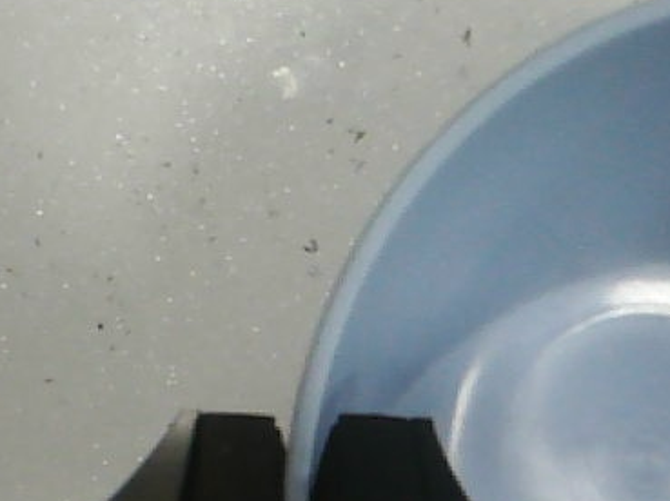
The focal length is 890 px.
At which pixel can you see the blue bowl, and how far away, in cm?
[630,412], 16.4 cm

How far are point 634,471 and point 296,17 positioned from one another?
4.18 inches

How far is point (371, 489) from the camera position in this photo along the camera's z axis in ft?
0.321

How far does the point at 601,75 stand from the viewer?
0.130 m

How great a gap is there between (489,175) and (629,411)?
0.058 m

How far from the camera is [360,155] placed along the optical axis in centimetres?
17.4

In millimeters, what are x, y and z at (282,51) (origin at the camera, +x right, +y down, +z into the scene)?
(-10, -39, 175)

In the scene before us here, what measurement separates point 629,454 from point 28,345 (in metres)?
0.113

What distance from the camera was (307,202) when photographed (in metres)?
0.172

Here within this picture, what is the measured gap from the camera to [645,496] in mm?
162

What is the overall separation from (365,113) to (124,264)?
55 mm

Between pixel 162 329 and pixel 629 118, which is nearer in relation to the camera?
pixel 629 118

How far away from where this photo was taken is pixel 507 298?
0.157 metres

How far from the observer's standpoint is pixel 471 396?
160mm

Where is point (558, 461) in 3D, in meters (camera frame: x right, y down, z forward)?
(0.040, 0.038, 0.162)

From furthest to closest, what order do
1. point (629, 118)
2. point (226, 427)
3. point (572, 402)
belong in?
point (572, 402)
point (629, 118)
point (226, 427)

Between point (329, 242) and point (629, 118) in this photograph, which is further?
point (329, 242)

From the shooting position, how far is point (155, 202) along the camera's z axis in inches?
6.70
